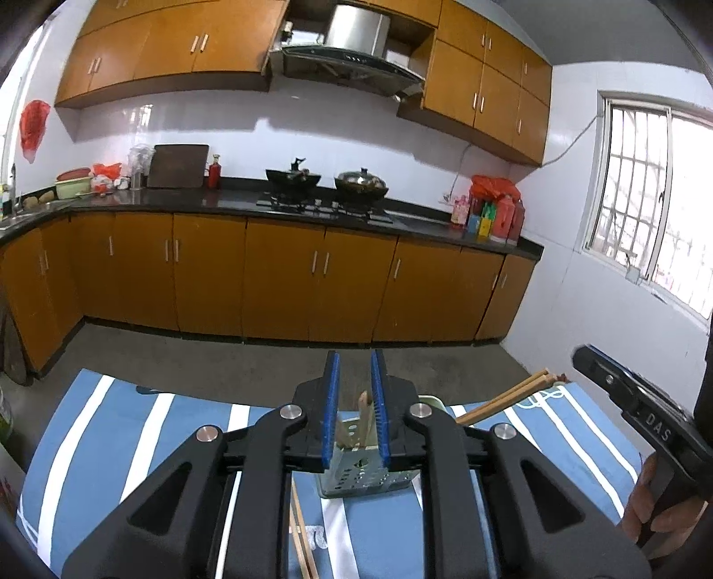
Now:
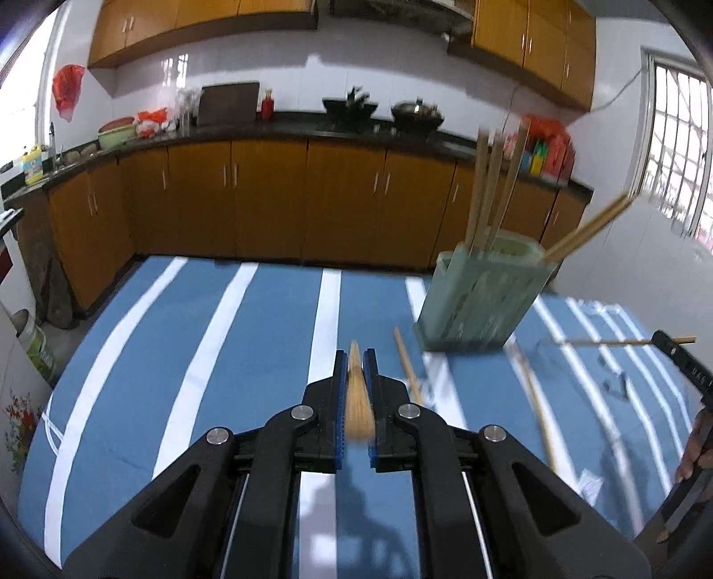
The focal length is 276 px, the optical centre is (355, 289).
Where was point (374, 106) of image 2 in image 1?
[318, 177]
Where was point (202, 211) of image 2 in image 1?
[145, 282]
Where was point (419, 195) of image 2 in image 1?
[359, 273]
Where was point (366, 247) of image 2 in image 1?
[307, 326]
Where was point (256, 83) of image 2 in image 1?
[206, 146]
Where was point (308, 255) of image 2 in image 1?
[248, 333]
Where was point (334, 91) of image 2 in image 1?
[280, 159]
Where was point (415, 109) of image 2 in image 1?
[359, 181]
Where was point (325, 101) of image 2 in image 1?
[269, 172]
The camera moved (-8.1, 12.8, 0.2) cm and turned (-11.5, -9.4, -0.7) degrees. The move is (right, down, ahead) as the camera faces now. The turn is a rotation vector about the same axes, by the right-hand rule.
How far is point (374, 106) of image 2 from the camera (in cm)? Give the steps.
Match in image 1: (318, 177)
Lens distortion: too large to triangulate
Estimated depth ≈ 125.3 cm
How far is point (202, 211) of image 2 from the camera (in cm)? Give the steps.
Match in image 1: (145, 282)
Lens distortion: too large to triangulate
Estimated depth ≈ 127.7 cm
